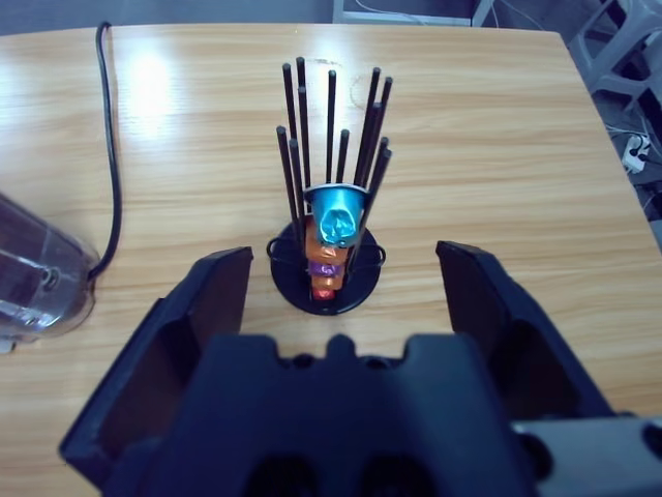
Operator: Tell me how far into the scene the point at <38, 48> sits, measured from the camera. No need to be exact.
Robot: 37 cm.
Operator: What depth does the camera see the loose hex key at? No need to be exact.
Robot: I can't find the loose hex key in this picture.
